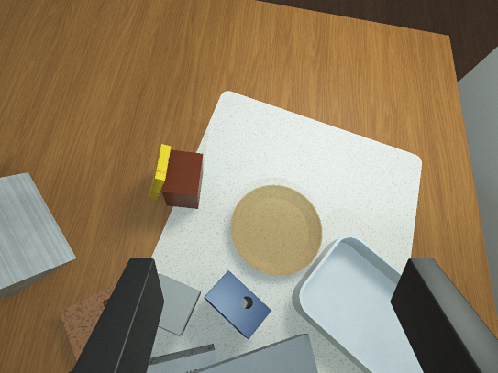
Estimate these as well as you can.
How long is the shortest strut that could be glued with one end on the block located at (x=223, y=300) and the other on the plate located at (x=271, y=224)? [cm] 3cm
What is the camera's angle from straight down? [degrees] 24 deg
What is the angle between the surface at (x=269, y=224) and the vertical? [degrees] 90 deg
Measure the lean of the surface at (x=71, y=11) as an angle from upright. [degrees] 90 deg
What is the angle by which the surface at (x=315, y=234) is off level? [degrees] 33 deg
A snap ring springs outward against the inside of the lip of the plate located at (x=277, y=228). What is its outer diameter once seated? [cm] 13cm
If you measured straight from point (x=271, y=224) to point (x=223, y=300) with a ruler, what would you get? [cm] 14cm
